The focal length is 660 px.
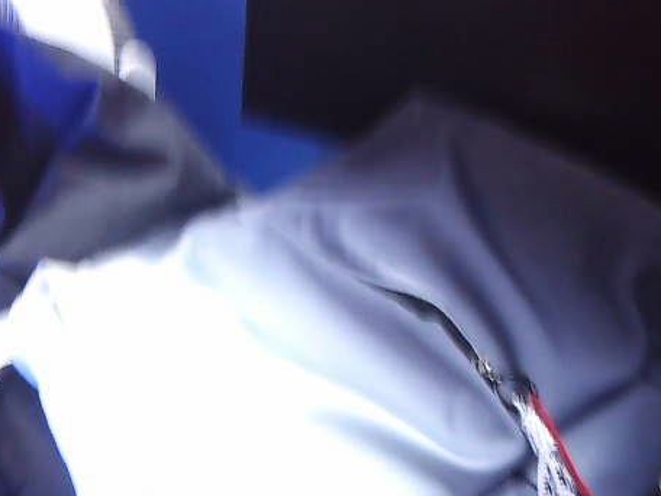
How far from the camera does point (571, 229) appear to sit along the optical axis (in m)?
0.412

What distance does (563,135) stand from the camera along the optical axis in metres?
0.563

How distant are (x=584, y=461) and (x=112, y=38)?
0.695 meters

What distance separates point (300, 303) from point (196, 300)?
69mm

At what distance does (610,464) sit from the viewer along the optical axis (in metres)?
0.328

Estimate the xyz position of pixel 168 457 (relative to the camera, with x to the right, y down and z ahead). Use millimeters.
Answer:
(-74, 96, 301)

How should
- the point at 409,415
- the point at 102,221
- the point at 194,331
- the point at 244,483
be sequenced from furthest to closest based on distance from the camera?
the point at 102,221, the point at 194,331, the point at 409,415, the point at 244,483

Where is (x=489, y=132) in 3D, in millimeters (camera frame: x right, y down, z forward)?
(120, -87, 500)

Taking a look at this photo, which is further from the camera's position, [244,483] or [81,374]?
[81,374]

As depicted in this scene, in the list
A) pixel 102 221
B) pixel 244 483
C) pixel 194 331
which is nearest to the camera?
pixel 244 483

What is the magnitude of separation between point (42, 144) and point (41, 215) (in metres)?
0.056

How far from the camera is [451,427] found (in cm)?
33.3

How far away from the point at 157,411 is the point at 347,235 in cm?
17.4

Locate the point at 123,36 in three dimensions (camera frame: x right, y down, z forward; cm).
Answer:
(-24.3, -24.8, 81.0)

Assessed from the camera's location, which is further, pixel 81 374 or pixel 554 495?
pixel 81 374

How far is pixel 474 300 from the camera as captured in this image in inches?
15.09

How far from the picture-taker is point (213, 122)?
959 mm

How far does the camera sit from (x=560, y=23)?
0.543m

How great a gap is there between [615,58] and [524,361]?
0.991 ft

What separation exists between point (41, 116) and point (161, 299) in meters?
0.178

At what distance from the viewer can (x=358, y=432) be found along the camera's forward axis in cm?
32.6

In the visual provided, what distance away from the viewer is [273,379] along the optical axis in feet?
1.155
